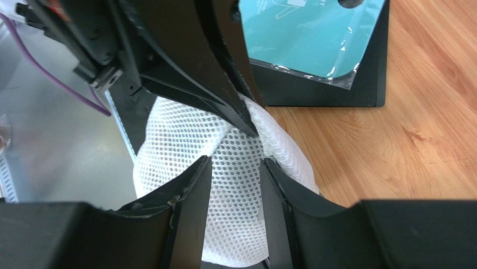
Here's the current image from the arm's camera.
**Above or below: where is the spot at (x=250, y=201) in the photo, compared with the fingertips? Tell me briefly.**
The spot at (x=250, y=201) appears below the fingertips in the photo.

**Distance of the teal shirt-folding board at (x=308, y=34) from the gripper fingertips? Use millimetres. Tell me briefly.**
221 mm away.

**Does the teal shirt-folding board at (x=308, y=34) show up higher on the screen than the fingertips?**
Yes.

